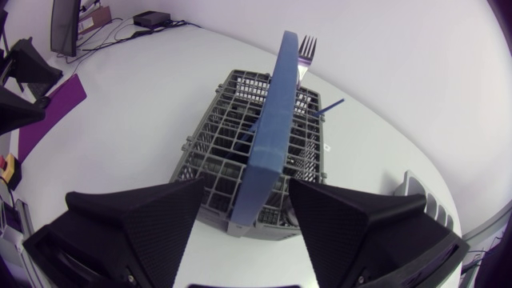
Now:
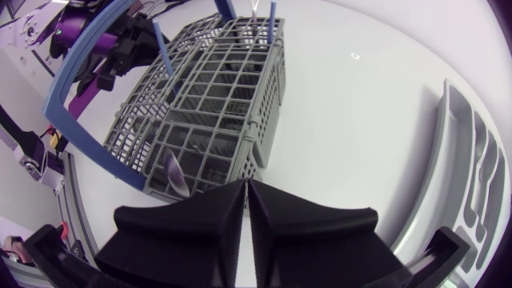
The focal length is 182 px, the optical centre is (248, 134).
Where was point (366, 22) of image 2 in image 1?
[339, 98]
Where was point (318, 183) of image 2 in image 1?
[290, 279]
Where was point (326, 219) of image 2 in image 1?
on the gripper
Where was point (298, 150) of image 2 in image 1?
[273, 255]
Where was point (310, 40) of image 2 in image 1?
hidden
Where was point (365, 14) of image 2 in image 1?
[337, 87]
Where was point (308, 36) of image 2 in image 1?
hidden
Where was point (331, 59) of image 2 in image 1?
hidden
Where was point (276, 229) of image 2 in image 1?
on the gripper
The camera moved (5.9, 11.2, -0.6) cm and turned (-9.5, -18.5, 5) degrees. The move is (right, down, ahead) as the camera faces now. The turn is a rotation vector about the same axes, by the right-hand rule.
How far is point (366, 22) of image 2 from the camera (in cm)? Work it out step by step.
Same point in image 1: (339, 98)
Lens distortion: too large to triangulate
Depth ≈ 35.8 cm
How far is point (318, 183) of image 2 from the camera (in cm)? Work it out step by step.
Same point in image 1: (290, 279)
Lens distortion: too large to triangulate
Depth ≈ 20.4 cm
